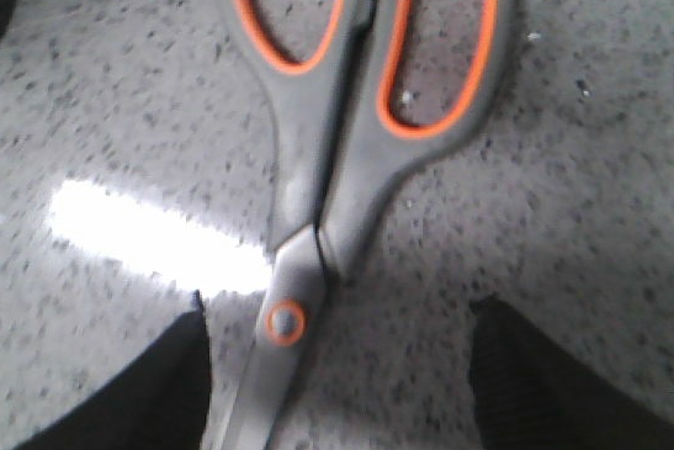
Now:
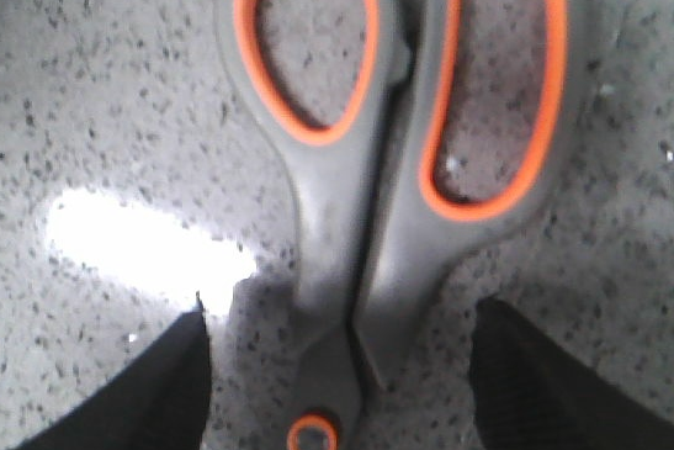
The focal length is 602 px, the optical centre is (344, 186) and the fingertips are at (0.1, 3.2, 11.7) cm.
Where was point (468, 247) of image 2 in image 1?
[416, 160]
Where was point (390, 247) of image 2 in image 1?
[351, 160]
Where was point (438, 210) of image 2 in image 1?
[391, 129]
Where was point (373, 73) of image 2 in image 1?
[341, 16]
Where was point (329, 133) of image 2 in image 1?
[304, 66]
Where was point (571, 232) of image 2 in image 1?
[502, 153]
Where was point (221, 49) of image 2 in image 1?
out of view
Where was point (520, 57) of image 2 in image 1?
[464, 9]
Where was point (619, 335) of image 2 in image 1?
[540, 240]
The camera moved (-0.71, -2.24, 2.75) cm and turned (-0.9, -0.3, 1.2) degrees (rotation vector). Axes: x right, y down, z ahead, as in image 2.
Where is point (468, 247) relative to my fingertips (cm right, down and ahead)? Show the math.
In image 1: (416, 160)
Lens distortion: small
With the camera's turn undone = (416, 160) rotated by (0.9, 0.3, -1.2) degrees = (419, 149)
Disparity in y = 149 - 247 = -98 px
Pixels from centre = 149 - 186 = -37 px
Depth = (focal length * move down - pixels from centre * move ahead) / disparity = (602 * (-2.24) - (-37) * 2.75) / (-98) = (-1348.48 - (-101.75)) / (-98) = -1246.73 / (-98) = 12.7 cm
Right of the camera = (x - centre x) * depth / focal length = (468 - 344) * 12.7 / 602 = 2.6 cm
Down from the camera = (y - centre y) * depth / focal length = (247 - 186) * 12.7 / 602 = 1.3 cm
Offset = (right, down, depth) - fingertips = (2.6, 1.3, 12.7) - (0.1, 3.2, 11.7) = (2.5, -1.9, 1.0) cm
Would closing now pinch that exact spot? no
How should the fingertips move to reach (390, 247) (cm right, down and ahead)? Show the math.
In image 1: (351, 160)
Lens distortion: small
With the camera's turn undone = (351, 160) rotated by (0.9, 0.3, -1.2) degrees = (354, 150)
Disparity in y = 150 - 247 = -97 px
Pixels from centre = 150 - 186 = -36 px
Depth = (focal length * move down - pixels from centre * move ahead) / disparity = (602 * (-2.24) - (-36) * 2.75) / (-97) = (-1348.48 - (-99)) / (-97) = -1249.48 / (-97) = 12.9 cm
Right of the camera = (x - centre x) * depth / focal length = (390 - 344) * 12.9 / 602 = 1.0 cm
Down from the camera = (y - centre y) * depth / focal length = (247 - 186) * 12.9 / 602 = 1.3 cm
Offset = (right, down, depth) - fingertips = (1.0, 1.3, 12.9) - (0.1, 3.2, 11.7) = (0.9, -1.9, 1.2) cm
Would closing now pinch that exact spot? no
